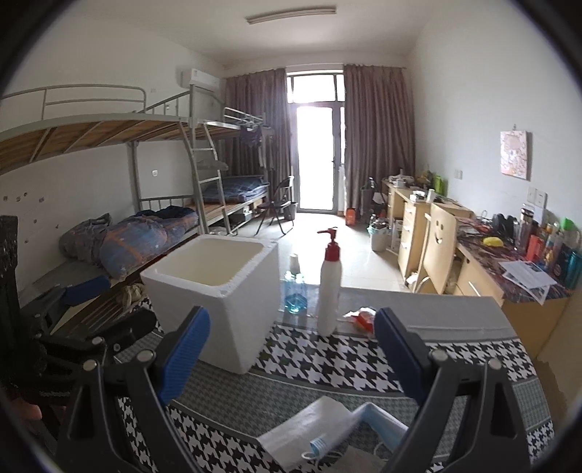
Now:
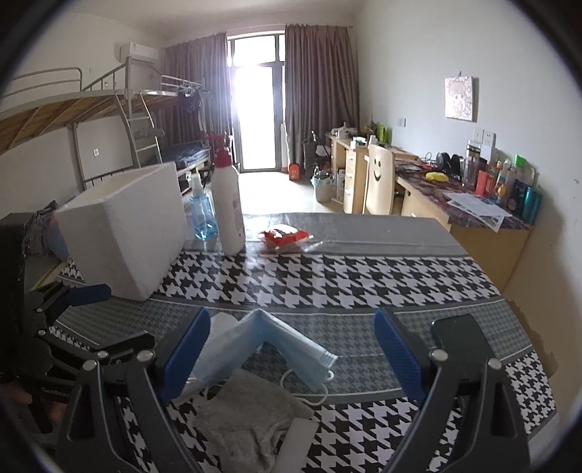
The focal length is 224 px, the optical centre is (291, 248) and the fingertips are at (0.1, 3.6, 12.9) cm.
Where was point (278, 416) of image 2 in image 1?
out of view
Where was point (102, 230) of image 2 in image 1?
[219, 322]
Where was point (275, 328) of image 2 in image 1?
[381, 416]
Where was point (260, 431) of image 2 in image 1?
out of view
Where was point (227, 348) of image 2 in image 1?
[345, 432]
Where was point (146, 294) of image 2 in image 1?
[246, 369]
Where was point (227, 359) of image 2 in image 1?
[340, 439]
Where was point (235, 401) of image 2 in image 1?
[346, 469]
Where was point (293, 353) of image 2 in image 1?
[390, 433]
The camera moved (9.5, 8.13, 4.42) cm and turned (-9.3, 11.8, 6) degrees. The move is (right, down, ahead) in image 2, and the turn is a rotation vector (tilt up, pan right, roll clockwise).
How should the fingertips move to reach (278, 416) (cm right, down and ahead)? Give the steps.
In image 1: out of view, so can't triangulate
Depth by eye ≈ 14.8 cm
Right of the camera ≈ -1.1 cm
Down from the camera ≈ 14.1 cm
Offset = (right, down, depth) - fingertips = (-1.1, 14.1, 14.8) - (0.1, 3.6, 12.9) = (-1.2, 10.5, 1.9) cm
Between the fingers? no
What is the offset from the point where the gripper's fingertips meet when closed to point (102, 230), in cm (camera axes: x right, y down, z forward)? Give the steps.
In image 1: (219, 322)
Lens distortion: too large to triangulate
Depth by eye ≈ 20.3 cm
Right of the camera ≈ -23.5 cm
Down from the camera ≈ -2.1 cm
Offset = (right, down, depth) - fingertips = (-23.5, -2.1, 20.3) - (0.1, 3.6, 12.9) = (-23.6, -5.7, 7.4) cm
Between the fingers? no
